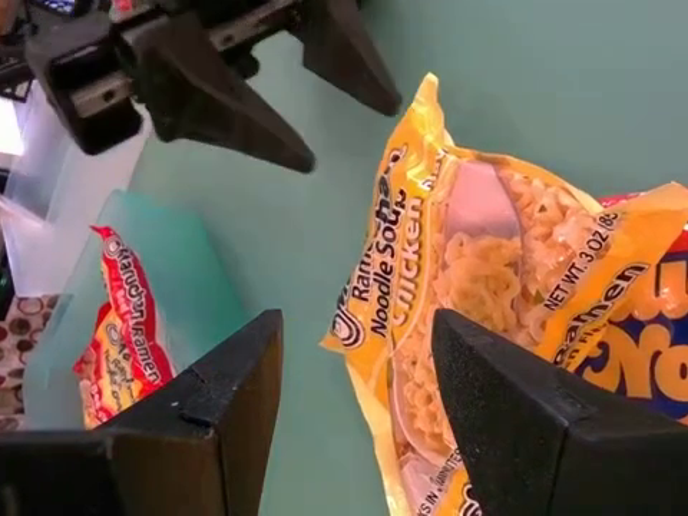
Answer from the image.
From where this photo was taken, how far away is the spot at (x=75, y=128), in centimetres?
It's about 19.2 centimetres away.
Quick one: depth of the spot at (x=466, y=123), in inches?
8.9 inches from the camera.
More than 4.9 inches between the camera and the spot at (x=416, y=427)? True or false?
True.
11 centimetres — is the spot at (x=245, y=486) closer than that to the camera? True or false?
True.
